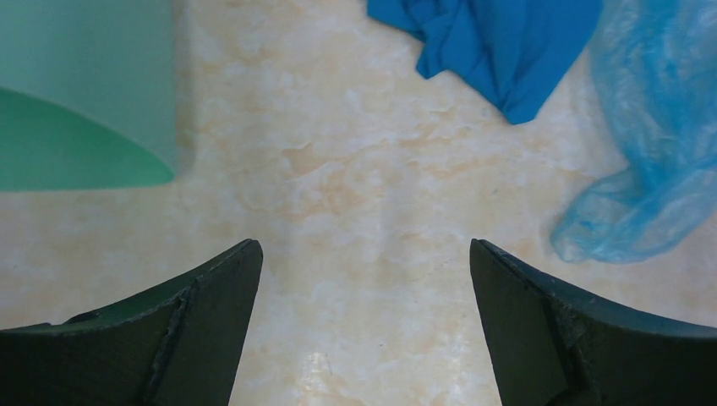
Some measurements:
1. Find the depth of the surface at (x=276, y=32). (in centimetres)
35.7
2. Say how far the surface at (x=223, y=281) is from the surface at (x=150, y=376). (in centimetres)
3.8
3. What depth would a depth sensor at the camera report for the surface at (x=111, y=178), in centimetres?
31.9
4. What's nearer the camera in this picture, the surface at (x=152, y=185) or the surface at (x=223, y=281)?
surface at (x=223, y=281)
